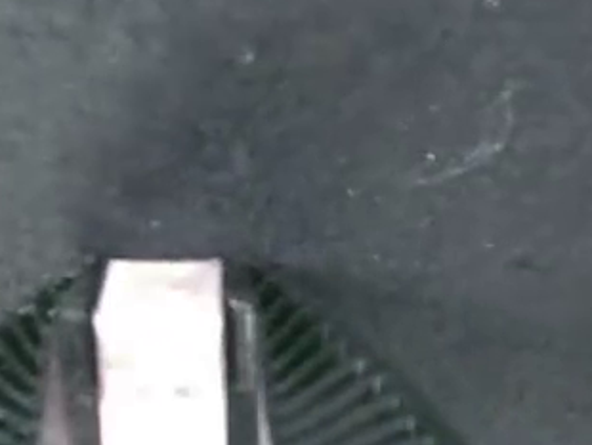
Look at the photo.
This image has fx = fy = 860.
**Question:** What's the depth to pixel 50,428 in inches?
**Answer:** 3.8

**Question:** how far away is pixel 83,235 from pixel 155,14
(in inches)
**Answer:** 1.3

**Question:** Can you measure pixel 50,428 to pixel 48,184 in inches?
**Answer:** 1.2

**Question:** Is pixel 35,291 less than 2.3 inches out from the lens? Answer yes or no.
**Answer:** No.

